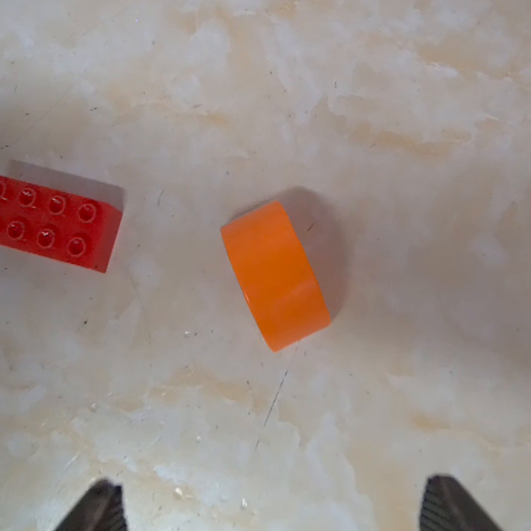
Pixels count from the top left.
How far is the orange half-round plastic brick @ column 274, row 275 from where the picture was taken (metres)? approx. 0.222 metres
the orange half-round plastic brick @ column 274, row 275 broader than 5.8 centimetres no
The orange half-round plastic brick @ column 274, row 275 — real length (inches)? approx. 2.3 inches
